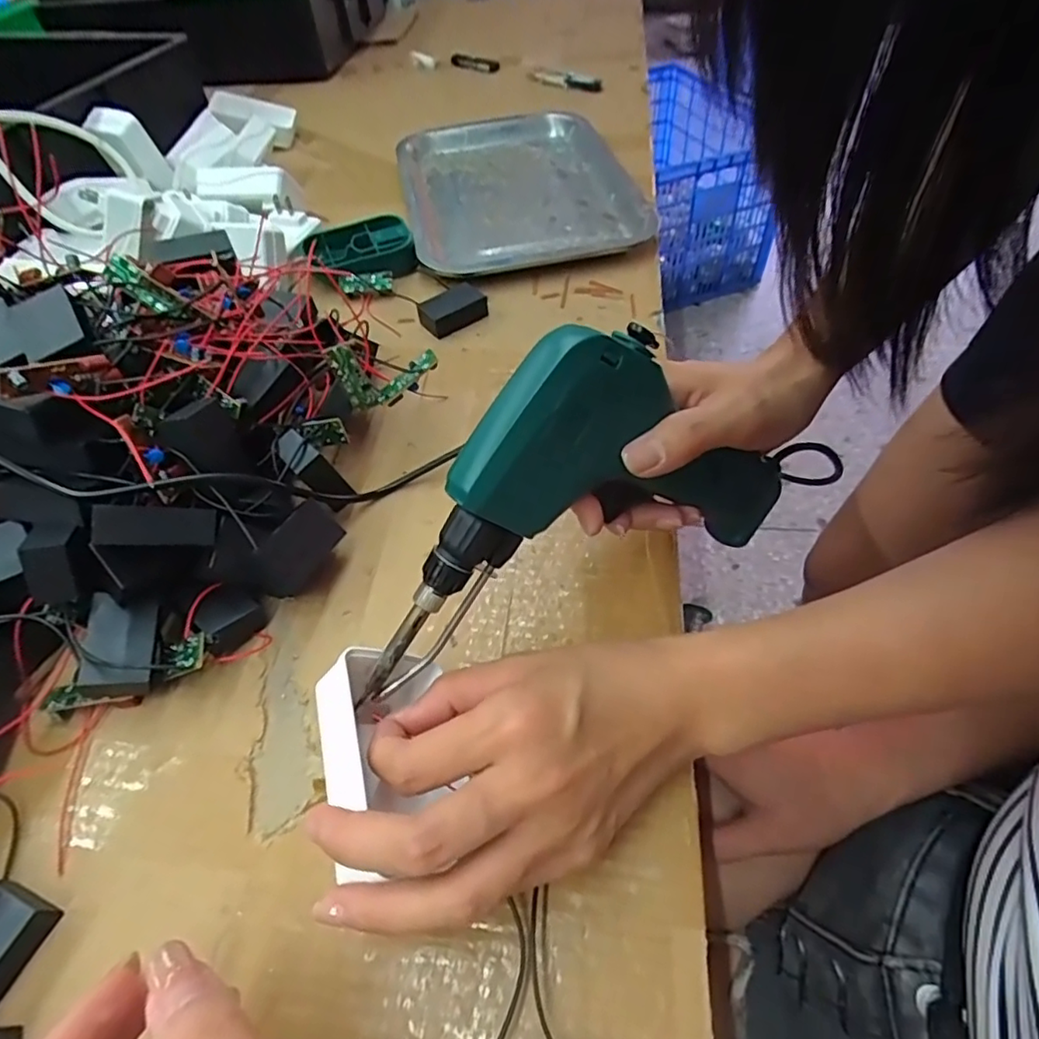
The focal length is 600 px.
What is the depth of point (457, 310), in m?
0.452
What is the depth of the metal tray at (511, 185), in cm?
59.8
